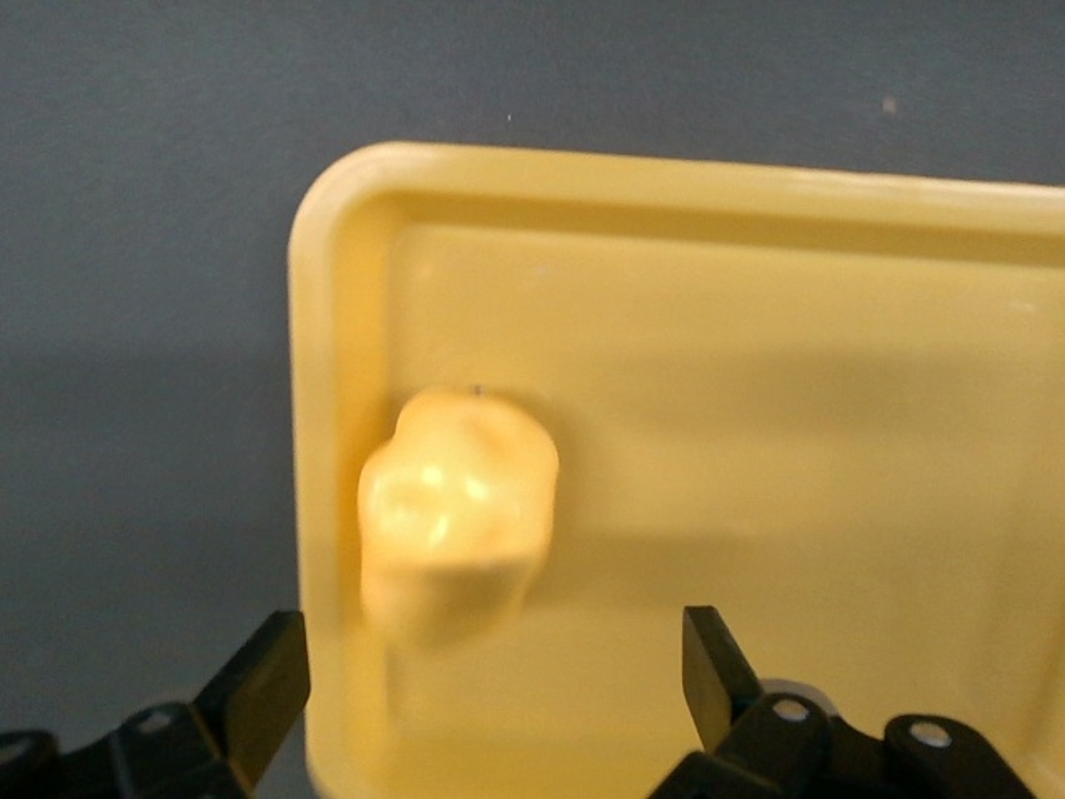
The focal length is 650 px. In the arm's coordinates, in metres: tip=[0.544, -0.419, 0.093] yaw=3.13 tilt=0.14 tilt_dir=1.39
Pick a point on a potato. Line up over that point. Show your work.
Potato: at (458, 510)
Spot straight below the gripper: (509, 561)
Offset right in the picture ≈ -0.014 m
Offset up in the picture ≈ 0.021 m
Picture right, in the arm's axes = (cos(yaw), sin(yaw)) = (cos(3.13), sin(3.13)) = (-1.000, 0.012)
Picture up, in the arm's axes = (-sin(yaw), cos(yaw)) = (-0.012, -1.000)
Move = offset right × picture right + offset up × picture up = -0.014 × (-1.000, 0.012) + 0.021 × (-0.012, -1.000) = (0.014, -0.021) m
New position = tip + move = (0.544, -0.419) + (0.014, -0.021) = (0.558, -0.440) m
Distance to move = √(0.014² + (-0.021)²) = 0.025 m
Lined up to begin with (within 0.02 m)? 0.025 ≥ 0.02, so no
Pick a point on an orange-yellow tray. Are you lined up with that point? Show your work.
Orange-yellow tray: at (749, 332)
Spot straight below the gripper: (509, 561)
Offset right in the picture ≈ 0.086 m
Offset up in the picture ≈ 0.069 m
Picture right, in the arm's axes = (cos(yaw), sin(yaw)) = (cos(3.13), sin(3.13)) = (-1.000, 0.012)
Picture up, in the arm's axes = (-sin(yaw), cos(yaw)) = (-0.012, -1.000)
Move = offset right × picture right + offset up × picture up = 0.086 × (-1.000, 0.012) + 0.069 × (-0.012, -1.000) = (-0.087, -0.068) m
New position = tip + move = (0.544, -0.419) + (-0.087, -0.068) = (0.457, -0.487) m
Distance to move = √((-0.087)² + (-0.068)²) = 0.110 m
Lined up (within 0.02 m)? 0.110 ≥ 0.02, so no
